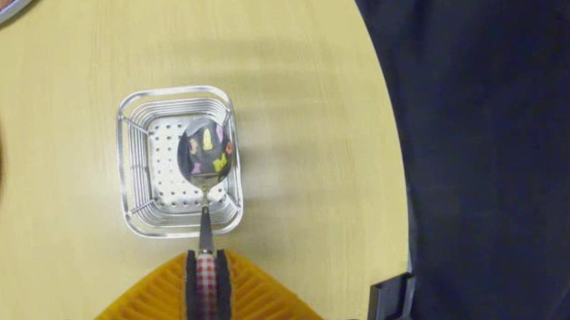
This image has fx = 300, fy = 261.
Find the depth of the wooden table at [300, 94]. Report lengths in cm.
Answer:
30.9
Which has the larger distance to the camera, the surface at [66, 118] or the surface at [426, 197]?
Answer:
surface at [426, 197]
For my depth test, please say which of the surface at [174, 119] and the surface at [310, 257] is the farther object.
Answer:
surface at [310, 257]
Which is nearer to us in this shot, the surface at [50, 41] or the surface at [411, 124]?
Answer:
surface at [50, 41]
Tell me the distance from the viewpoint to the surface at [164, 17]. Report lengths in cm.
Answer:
27.7
